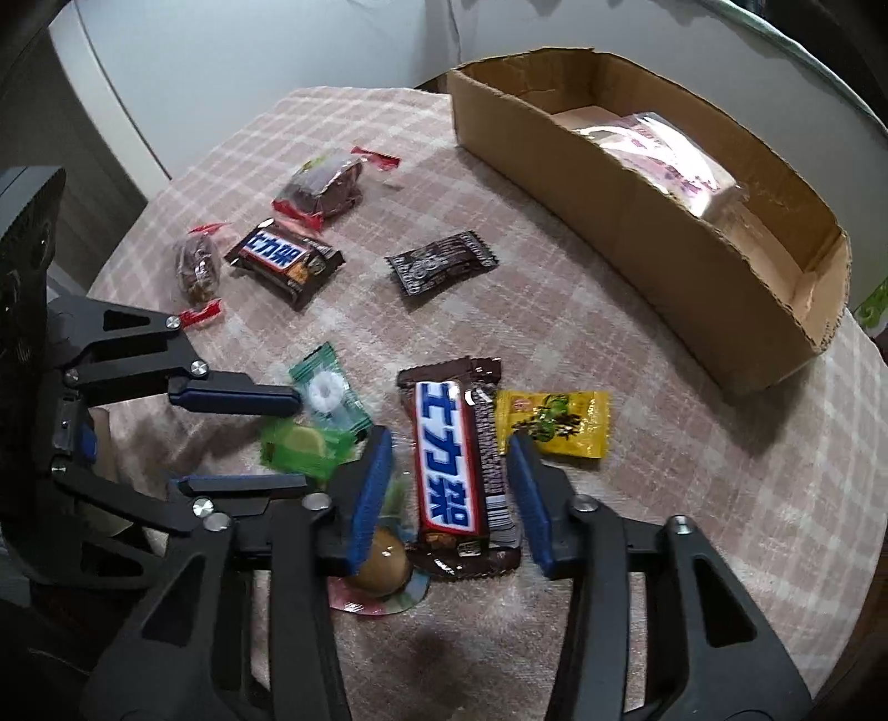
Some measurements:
- Tell me the coordinates of the dark brown crimped wrapper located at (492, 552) in the camera's frame of reference, where the axes are x right, y down, z forward, in mm.
= [16, 70, 103]
